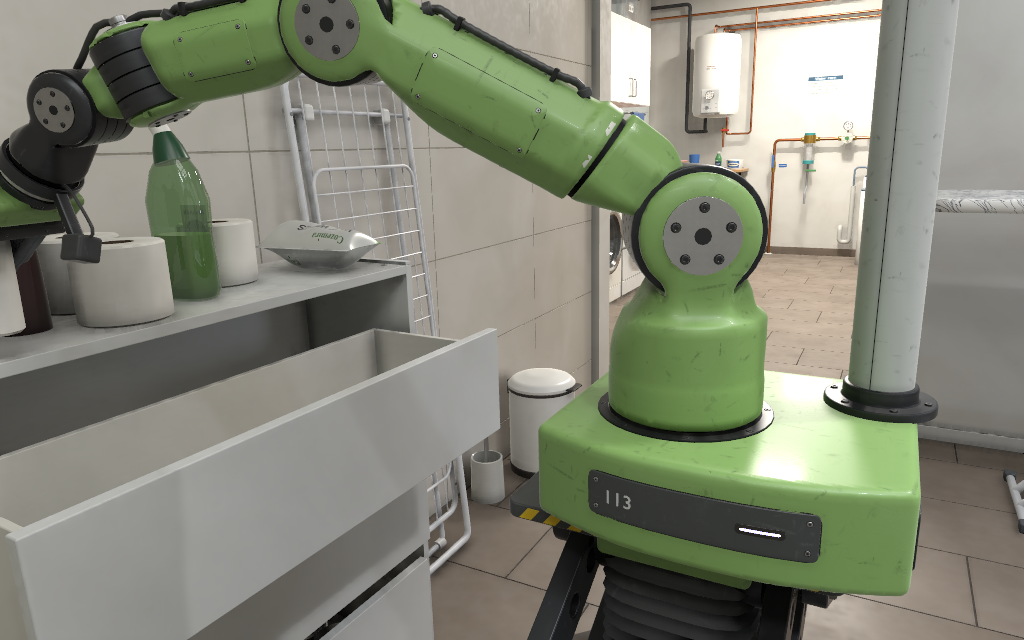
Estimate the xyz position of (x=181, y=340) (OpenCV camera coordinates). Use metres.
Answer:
(-0.555, 0.034, 1.168)

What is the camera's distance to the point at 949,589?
163.4cm

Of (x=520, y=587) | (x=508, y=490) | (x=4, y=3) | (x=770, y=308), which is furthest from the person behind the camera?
(x=770, y=308)

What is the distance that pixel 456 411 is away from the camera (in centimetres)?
109.0

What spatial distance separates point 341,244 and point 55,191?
0.543 metres

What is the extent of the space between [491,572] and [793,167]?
5737 millimetres

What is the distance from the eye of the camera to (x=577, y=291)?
282.3 cm

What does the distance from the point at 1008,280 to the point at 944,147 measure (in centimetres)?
47.6

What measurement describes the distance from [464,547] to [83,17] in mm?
1436

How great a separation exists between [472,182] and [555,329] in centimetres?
80.8

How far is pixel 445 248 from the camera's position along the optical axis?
77.16 inches

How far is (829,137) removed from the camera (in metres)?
6.152

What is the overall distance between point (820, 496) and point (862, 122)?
6549 mm

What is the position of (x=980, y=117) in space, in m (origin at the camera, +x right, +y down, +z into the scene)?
(1.471, -0.636, 2.186)

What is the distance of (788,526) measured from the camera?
1.568ft

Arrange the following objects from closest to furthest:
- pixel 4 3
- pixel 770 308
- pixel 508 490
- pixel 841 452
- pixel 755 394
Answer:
1. pixel 841 452
2. pixel 755 394
3. pixel 4 3
4. pixel 508 490
5. pixel 770 308

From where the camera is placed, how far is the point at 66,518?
58.9cm

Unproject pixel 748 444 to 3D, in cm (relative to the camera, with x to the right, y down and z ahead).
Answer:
(18.3, 9.6, 53.9)

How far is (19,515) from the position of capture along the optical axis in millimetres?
783

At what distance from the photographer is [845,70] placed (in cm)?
604.5

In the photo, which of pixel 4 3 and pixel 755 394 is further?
pixel 4 3

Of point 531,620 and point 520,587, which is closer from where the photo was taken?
point 531,620

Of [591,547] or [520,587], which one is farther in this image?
[520,587]
